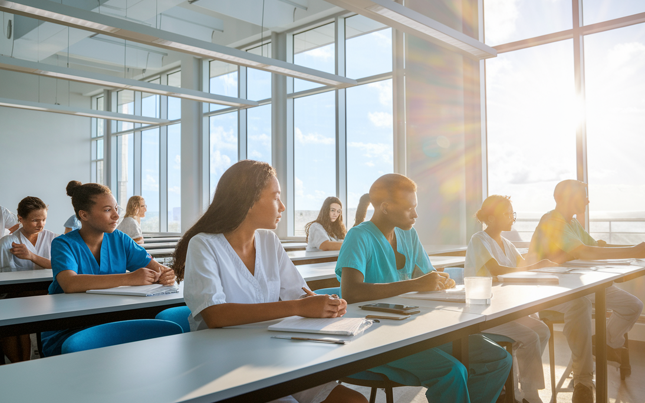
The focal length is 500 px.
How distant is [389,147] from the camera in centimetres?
648

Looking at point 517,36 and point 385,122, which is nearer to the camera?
point 517,36

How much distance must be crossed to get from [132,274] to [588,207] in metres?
4.30

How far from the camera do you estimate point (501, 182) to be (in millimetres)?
5545

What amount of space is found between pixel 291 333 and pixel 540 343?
1.66 m

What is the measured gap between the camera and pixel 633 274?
2.92m

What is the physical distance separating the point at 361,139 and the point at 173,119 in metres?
4.34

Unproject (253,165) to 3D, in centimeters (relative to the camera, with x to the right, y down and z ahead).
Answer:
(-23, -12, 168)

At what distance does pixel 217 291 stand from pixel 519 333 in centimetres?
162

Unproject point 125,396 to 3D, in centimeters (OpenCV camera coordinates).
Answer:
(-35, 35, 87)

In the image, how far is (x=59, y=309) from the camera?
5.80 ft

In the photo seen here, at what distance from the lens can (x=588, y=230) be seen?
16.1 ft

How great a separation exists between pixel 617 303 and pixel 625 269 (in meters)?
0.50

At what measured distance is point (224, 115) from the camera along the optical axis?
28.6ft

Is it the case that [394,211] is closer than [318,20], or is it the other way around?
[394,211]

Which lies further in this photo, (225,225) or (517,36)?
(517,36)

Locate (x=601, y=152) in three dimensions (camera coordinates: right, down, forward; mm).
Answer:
(2619, -456, 4840)

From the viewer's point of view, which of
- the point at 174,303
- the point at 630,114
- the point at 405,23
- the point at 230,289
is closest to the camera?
the point at 230,289

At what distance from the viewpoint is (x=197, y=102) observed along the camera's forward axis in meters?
8.84

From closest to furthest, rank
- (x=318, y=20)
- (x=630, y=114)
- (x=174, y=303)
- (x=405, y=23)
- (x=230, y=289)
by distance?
(x=230, y=289) → (x=174, y=303) → (x=405, y=23) → (x=630, y=114) → (x=318, y=20)

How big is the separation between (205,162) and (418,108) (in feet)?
14.7

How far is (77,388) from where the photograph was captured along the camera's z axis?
922mm

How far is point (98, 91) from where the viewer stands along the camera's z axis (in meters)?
11.3
